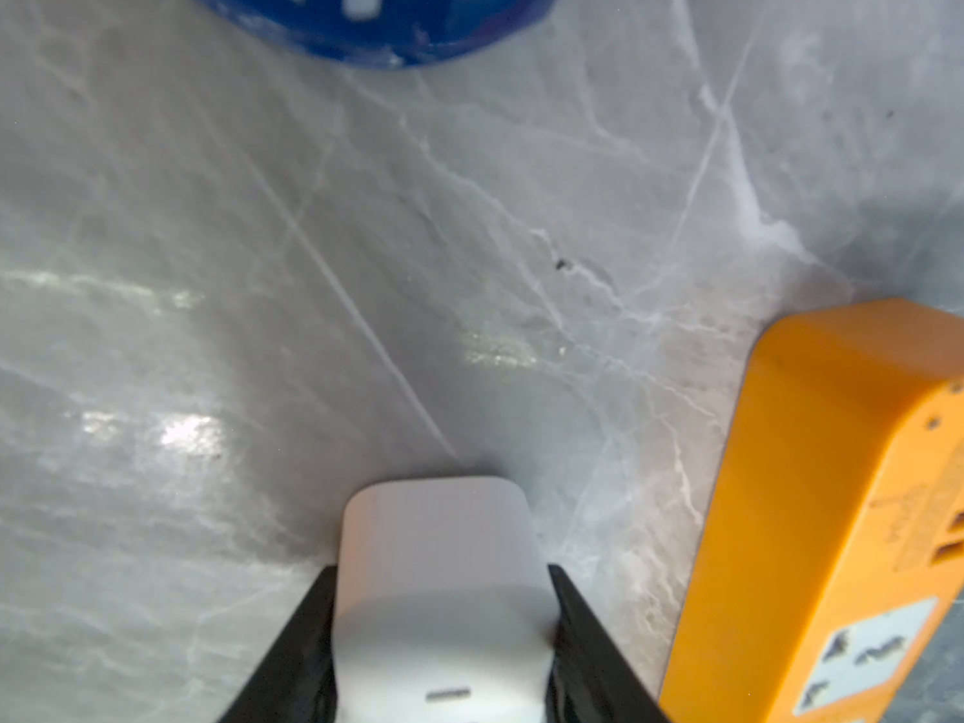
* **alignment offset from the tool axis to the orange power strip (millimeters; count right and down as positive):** (83, -43)
